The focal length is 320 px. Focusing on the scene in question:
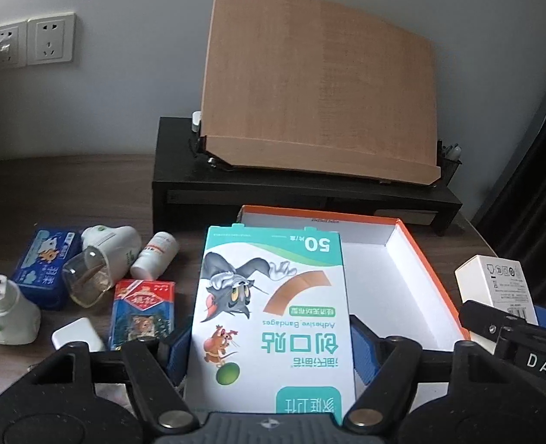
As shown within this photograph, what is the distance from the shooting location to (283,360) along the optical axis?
116mm

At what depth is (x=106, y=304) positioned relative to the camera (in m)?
0.283

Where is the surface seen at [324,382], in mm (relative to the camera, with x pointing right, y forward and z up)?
(20, 111, -61)

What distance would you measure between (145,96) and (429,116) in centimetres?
47.0

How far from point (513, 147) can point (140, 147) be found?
977mm

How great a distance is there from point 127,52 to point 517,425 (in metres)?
0.551

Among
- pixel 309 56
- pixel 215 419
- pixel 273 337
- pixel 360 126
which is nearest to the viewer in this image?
pixel 215 419

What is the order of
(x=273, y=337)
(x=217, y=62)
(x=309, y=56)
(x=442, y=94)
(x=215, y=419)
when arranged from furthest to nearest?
(x=442, y=94) > (x=309, y=56) > (x=217, y=62) > (x=273, y=337) > (x=215, y=419)

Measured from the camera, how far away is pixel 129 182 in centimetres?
44.5

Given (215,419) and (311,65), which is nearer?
(215,419)

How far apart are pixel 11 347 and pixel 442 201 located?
1.976ft

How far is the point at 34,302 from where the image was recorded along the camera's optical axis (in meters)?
0.242

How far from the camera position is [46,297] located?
24.4 cm

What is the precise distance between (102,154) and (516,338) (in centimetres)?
58.2

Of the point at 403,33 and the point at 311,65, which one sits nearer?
the point at 311,65

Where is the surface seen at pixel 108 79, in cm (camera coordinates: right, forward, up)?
(-25.8, 42.6, 23.0)

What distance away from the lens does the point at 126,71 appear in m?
0.429

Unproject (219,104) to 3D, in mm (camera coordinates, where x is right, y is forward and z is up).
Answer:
(-65, 372, 144)

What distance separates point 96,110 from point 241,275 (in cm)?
46.6

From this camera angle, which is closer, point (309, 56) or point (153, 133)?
point (309, 56)

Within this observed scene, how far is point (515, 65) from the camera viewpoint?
0.563 m

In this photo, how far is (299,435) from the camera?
0.052 m

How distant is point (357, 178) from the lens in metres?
0.441
